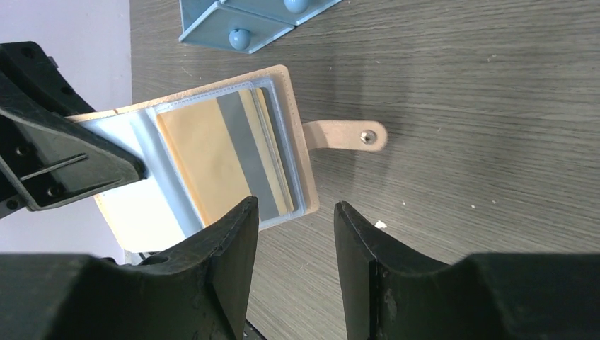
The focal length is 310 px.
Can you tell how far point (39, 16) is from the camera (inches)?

About 21.3 inches.

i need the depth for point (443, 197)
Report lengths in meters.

The camera is 0.196 meters from point (443, 197).

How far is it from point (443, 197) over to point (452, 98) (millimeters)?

Best guess: 62 millimeters.

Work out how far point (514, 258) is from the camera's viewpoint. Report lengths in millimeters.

35 millimeters or so.

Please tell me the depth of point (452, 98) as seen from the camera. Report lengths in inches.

Estimated at 7.3 inches.

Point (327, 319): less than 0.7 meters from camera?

yep

